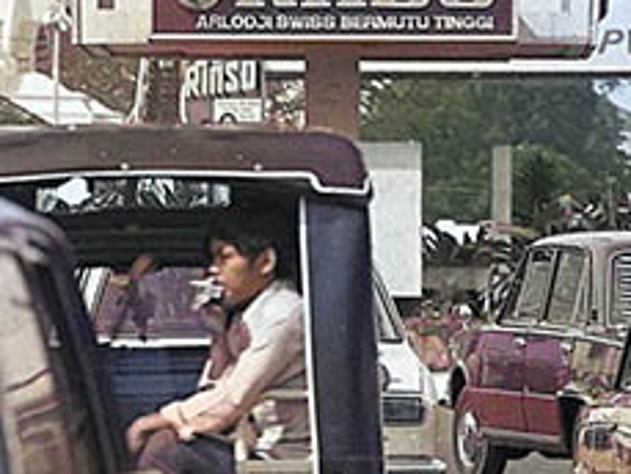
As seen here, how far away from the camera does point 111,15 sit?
3642cm

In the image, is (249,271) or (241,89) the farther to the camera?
(241,89)

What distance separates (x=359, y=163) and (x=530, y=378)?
954cm

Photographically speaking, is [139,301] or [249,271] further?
[139,301]

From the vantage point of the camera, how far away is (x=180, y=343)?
36.2 ft

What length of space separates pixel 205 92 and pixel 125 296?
1631 inches

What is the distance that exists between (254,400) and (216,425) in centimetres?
17

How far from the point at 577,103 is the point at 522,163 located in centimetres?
744

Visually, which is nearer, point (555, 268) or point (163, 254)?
point (163, 254)

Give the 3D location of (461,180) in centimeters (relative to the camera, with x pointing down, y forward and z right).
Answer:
(-111, 6020, 287)

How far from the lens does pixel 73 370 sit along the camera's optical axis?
5.25 m

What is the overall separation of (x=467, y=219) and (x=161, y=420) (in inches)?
1880

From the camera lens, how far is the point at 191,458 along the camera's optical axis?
27.9 ft

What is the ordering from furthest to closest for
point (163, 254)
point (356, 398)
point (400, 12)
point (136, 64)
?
1. point (136, 64)
2. point (400, 12)
3. point (163, 254)
4. point (356, 398)

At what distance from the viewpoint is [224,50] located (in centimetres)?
3671

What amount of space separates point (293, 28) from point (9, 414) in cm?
3118

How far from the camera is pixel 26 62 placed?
194 feet

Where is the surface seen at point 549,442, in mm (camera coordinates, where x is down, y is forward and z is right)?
(1202, 17981, 1370)

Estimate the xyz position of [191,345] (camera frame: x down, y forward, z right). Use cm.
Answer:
(39, 1093, -44)

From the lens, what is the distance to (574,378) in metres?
17.1

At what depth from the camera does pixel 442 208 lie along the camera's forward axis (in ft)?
190

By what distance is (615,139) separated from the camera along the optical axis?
6116 cm

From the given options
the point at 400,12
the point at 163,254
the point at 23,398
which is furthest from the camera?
the point at 400,12
